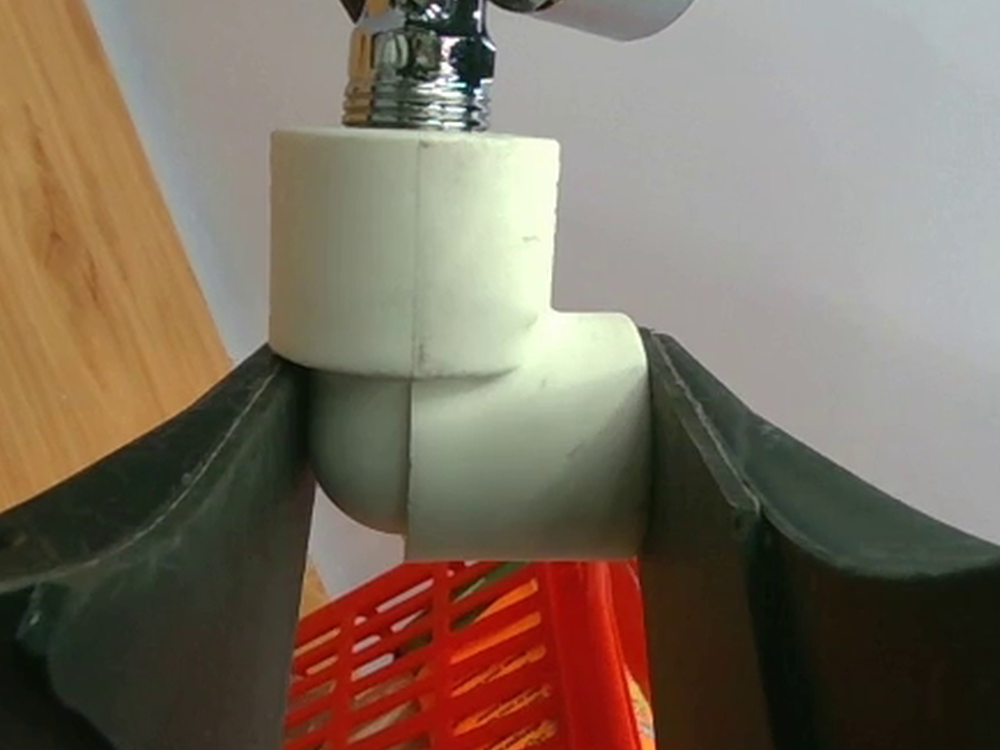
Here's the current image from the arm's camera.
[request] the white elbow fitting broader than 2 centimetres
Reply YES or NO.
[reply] YES.
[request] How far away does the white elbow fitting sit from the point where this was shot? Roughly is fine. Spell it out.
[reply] Twelve centimetres.
